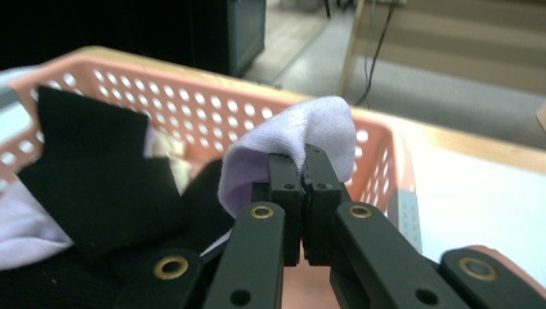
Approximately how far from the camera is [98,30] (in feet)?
4.158

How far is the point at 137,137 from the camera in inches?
9.20

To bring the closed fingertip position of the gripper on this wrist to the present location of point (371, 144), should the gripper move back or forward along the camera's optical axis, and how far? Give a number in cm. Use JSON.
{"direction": "forward", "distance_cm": 9.5}

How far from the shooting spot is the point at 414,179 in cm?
15.9

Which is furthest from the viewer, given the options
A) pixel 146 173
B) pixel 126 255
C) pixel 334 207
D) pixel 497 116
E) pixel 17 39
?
pixel 497 116

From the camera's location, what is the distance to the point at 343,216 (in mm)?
69

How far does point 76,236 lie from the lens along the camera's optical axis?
17.5 centimetres

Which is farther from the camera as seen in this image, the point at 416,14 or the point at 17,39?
the point at 416,14

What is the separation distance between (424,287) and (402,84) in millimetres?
2177

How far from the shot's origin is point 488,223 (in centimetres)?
24.0

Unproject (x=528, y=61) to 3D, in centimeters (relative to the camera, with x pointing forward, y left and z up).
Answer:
(114.8, -105.6, 38.4)

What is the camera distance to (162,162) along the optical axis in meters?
0.226

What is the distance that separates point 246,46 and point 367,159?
1.694m

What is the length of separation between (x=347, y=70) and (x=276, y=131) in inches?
57.33

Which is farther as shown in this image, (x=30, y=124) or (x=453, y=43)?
(x=453, y=43)

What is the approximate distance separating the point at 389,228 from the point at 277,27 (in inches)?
111.20

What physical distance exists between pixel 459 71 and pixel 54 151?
4.923ft

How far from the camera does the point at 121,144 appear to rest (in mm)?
227

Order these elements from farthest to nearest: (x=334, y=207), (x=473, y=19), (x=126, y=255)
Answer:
(x=473, y=19) > (x=126, y=255) > (x=334, y=207)

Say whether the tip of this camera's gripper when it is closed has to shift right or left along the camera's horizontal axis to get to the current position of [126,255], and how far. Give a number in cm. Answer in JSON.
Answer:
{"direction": "left", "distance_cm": 10.3}

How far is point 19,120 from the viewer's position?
22.3 cm

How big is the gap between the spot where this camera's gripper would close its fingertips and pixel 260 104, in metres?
0.118

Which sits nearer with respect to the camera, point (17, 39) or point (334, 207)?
point (334, 207)

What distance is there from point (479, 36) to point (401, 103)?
63.8 centimetres

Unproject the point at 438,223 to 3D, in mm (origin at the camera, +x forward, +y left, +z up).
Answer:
(237, -142, -59)

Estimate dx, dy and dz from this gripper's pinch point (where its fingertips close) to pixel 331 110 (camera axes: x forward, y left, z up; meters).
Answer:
(0.025, -0.020, 0.028)

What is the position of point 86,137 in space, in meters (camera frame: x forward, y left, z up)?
(0.222, 0.148, 0.014)
